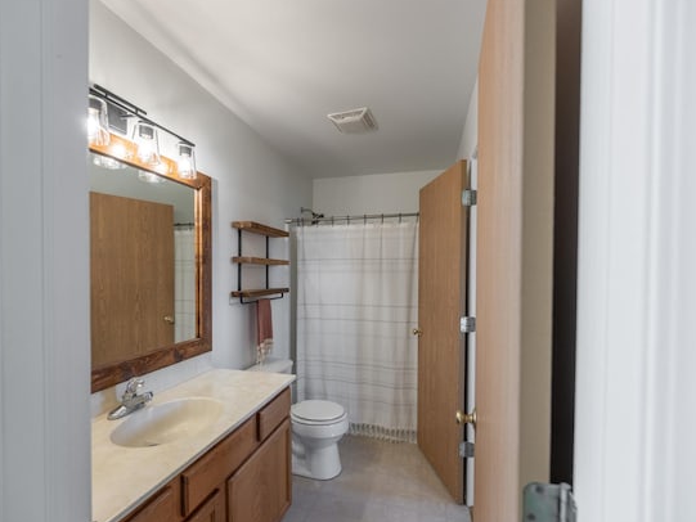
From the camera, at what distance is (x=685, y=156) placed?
0.26m

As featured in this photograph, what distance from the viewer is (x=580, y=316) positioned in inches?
14.6

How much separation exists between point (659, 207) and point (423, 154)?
9.54ft

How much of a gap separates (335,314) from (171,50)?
7.03ft

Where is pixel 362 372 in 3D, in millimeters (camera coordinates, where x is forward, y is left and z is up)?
(2840, -119, -980)

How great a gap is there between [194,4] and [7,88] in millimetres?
1169

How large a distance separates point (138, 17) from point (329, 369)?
2.61 metres

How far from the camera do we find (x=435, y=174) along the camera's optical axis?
338 centimetres

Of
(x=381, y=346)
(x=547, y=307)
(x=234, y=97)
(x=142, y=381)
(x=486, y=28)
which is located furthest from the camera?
(x=381, y=346)

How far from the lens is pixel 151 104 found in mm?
1535

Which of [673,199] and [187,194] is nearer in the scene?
[673,199]

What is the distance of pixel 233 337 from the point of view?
2.13m

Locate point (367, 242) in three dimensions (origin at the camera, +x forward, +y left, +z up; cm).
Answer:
(287, -16, 16)

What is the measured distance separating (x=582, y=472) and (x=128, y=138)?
1.77 m

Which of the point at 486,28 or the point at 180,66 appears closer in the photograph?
the point at 486,28

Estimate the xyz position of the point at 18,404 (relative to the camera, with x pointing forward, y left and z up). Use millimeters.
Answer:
(460, 479, -209)

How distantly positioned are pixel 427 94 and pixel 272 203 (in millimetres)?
1443

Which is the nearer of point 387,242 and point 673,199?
point 673,199

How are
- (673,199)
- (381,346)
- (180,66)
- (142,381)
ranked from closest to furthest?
(673,199)
(142,381)
(180,66)
(381,346)

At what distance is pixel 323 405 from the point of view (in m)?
2.40

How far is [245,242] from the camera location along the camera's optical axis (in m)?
2.32

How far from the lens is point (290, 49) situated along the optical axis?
159cm

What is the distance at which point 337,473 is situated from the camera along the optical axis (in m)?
2.25
